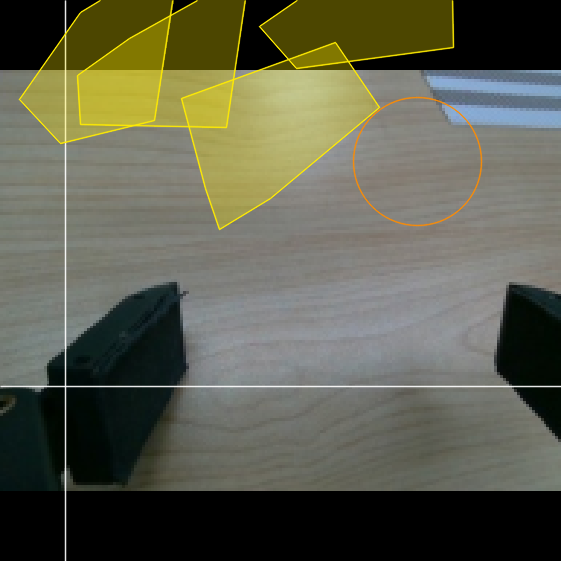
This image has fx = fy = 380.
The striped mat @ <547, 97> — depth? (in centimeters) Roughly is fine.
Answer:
20 centimetres
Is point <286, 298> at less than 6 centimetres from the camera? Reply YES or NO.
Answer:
NO
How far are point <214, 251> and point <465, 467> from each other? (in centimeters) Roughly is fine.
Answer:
10 centimetres
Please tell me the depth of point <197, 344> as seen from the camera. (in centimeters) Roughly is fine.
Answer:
11 centimetres
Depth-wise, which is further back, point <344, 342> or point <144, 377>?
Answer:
point <344, 342>
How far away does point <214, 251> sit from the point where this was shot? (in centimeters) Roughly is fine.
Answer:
13 centimetres
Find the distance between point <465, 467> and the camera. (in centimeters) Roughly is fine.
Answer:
10 centimetres
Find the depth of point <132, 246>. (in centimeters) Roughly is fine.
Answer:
12 centimetres
